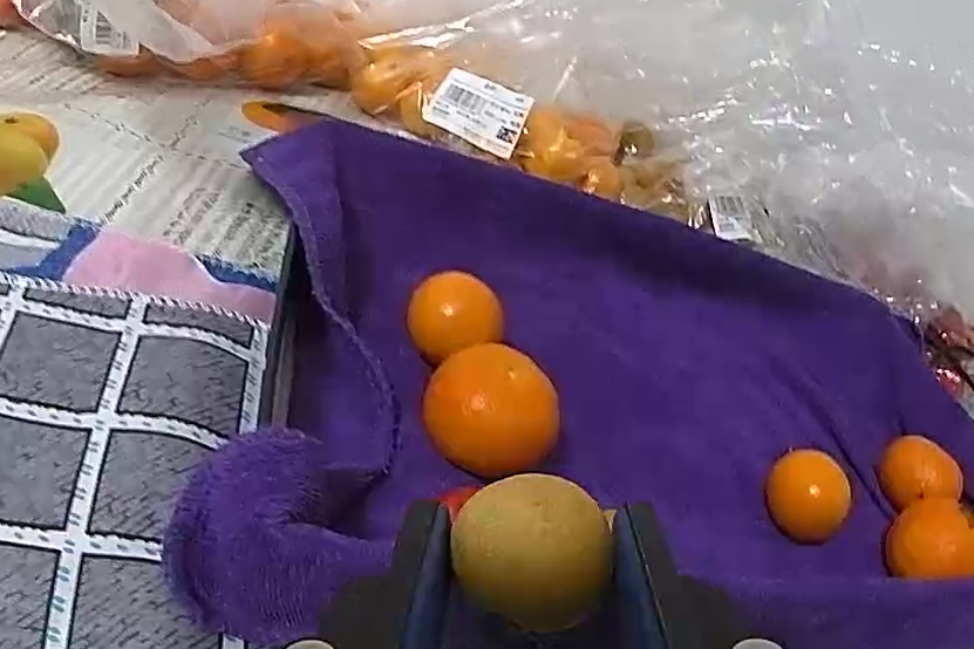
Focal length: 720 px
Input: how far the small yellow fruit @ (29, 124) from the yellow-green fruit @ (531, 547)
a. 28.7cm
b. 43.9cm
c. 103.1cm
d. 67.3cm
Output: a
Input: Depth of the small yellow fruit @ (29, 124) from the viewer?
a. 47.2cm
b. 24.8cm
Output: b
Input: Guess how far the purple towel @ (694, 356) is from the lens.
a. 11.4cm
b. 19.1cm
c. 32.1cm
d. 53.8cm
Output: c
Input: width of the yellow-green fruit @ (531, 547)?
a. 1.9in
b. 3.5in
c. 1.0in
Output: c
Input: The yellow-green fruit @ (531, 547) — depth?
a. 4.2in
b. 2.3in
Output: a
